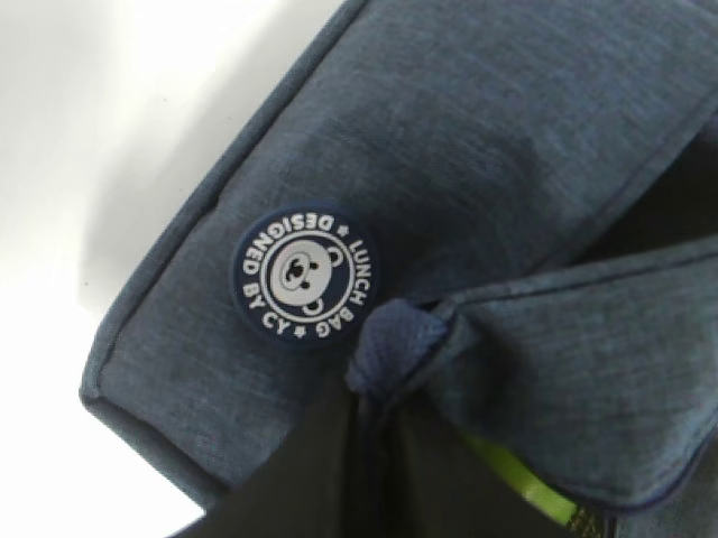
From the camera's viewpoint, is pixel (336, 493) closer in than pixel (42, 49)?
1: No 2: Yes
2: Yes
How far is pixel (140, 515) located from pixel (426, 417)?
1: 1227 mm 2: 616 mm 3: 156 mm 4: 310 mm
3: 156 mm
How much distance separates the camera from pixel (34, 266)?
1: 191 mm 2: 576 mm 3: 332 mm
1: 191 mm
